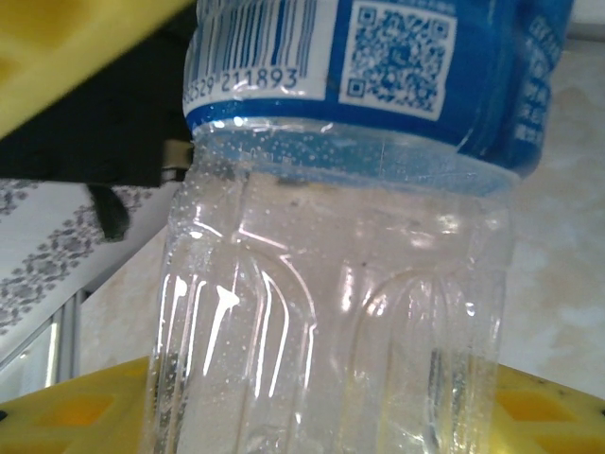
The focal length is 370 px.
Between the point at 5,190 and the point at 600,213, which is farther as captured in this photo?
the point at 5,190

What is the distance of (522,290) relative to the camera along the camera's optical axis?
275 millimetres

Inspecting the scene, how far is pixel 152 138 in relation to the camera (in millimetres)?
104

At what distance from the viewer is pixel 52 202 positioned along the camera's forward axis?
580mm

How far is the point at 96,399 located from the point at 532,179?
355 millimetres

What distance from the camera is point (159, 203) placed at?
64.8cm

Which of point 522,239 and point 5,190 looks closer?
point 522,239

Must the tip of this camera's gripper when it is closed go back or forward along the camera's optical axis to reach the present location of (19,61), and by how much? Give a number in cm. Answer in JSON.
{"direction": "back", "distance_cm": 5.3}

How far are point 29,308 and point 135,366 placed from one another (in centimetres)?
72.7

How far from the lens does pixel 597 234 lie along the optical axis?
269 millimetres

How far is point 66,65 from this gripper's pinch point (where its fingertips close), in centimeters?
8.0

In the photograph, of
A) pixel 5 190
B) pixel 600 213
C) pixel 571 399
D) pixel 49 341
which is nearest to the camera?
pixel 571 399

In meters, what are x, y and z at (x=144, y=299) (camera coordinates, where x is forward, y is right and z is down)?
(0.541, -0.232, 0.100)

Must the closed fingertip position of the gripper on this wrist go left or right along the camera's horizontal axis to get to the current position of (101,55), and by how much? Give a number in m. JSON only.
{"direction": "left", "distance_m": 0.024}

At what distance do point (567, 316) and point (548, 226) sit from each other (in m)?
0.075

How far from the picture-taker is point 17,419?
0.061m

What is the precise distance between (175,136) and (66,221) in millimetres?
596

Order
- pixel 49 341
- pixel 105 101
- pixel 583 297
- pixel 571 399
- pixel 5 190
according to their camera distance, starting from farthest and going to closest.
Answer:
pixel 49 341 → pixel 5 190 → pixel 583 297 → pixel 105 101 → pixel 571 399

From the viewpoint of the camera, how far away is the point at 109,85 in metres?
0.092

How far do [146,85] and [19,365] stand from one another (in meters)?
0.747

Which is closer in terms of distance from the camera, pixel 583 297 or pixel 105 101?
pixel 105 101

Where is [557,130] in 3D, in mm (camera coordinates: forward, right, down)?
(333, 231, -91)

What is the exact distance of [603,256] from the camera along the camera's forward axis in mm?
259

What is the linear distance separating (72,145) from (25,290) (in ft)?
2.286

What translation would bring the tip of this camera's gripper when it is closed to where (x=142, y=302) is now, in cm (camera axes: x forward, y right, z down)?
(44.6, -23.4, 6.8)

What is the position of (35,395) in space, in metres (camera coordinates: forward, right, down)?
(0.069, -0.050, 0.031)

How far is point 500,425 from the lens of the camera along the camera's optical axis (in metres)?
0.062
